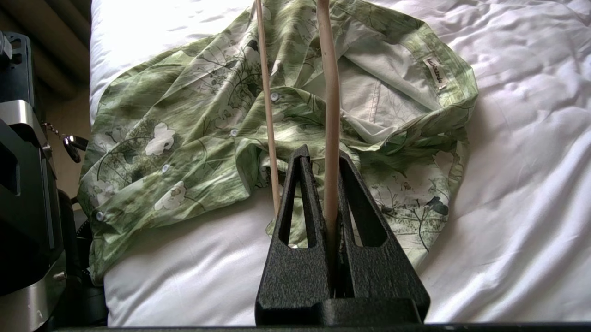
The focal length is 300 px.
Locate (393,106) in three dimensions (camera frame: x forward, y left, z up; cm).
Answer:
(41.8, -13.8, 8.7)

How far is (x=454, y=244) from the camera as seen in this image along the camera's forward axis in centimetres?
31.9

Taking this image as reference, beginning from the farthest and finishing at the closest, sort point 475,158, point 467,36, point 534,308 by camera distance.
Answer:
point 467,36, point 475,158, point 534,308

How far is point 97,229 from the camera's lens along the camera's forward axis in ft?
1.301

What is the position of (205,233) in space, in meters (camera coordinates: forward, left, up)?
(0.360, 0.111, -0.081)

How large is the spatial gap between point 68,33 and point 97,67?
3.327ft

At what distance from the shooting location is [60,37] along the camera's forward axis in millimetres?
1242

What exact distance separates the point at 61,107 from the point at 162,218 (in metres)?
1.466

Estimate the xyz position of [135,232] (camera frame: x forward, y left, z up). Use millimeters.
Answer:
(357, 195, -78)

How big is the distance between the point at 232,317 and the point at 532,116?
0.443m

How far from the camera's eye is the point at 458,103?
13.73 inches

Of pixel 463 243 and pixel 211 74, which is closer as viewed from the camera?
pixel 463 243

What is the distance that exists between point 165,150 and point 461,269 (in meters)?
0.391

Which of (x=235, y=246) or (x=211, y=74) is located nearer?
(x=235, y=246)

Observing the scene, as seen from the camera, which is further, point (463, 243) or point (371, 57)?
point (371, 57)

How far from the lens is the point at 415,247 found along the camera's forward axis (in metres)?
0.315

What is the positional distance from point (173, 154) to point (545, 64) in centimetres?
53.7

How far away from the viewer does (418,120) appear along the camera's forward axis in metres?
0.336

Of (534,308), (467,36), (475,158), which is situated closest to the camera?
(534,308)

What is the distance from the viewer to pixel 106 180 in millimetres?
402

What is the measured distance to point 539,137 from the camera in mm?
366

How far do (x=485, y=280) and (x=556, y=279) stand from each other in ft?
0.221

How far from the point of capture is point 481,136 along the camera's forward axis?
1.239 ft
